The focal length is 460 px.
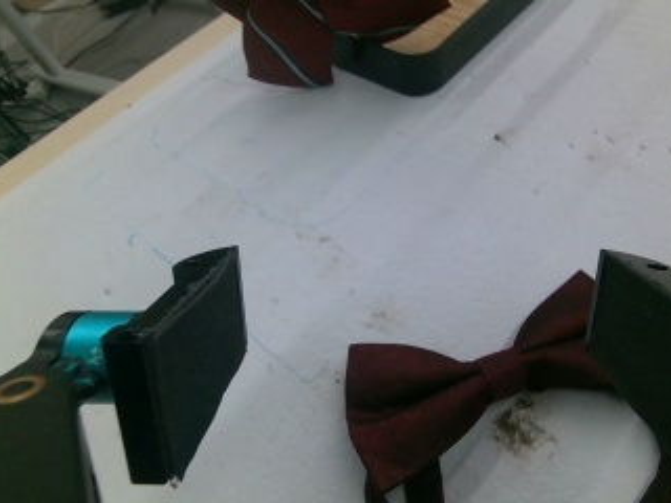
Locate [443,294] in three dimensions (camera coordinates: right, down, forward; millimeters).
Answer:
(50, 20, 208)

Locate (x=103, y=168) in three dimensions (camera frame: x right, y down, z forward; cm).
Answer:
(-15.4, -5.5, 31.6)

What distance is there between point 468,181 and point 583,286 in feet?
0.277

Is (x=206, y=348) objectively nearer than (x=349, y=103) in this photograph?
Yes

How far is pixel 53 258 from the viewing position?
0.279m

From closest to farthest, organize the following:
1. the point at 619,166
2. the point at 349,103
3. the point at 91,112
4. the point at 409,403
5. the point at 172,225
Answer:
the point at 409,403
the point at 619,166
the point at 172,225
the point at 349,103
the point at 91,112

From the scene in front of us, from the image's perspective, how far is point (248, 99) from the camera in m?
0.323

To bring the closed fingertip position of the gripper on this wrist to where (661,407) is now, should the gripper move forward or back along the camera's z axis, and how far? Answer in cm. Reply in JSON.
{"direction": "back", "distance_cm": 3.7}

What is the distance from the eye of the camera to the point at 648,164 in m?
0.220

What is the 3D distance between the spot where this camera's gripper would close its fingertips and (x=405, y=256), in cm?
11.3

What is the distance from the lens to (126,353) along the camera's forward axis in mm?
67

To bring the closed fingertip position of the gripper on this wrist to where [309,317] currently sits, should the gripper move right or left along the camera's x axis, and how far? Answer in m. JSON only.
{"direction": "left", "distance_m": 0.031}

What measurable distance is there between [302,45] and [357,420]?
226 millimetres

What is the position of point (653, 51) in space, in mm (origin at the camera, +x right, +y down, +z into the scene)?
(195, -123, 263)

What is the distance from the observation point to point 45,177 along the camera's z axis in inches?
12.81

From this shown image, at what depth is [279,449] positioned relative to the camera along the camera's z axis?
0.615ft

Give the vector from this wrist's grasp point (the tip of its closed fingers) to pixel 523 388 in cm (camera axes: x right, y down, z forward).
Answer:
(5.3, 4.5, 5.5)

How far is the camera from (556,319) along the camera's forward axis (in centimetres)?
17.4

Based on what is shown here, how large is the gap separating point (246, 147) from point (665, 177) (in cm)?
23.8

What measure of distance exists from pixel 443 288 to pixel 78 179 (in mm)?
253

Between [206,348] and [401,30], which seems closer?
[206,348]

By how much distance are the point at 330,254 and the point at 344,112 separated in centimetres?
10.9

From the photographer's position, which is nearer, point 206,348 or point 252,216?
point 206,348

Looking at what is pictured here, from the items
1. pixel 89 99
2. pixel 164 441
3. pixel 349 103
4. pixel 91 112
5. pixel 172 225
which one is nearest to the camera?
pixel 164 441

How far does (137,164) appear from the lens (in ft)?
1.017

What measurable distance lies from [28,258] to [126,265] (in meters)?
0.069

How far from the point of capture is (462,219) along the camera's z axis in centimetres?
22.9
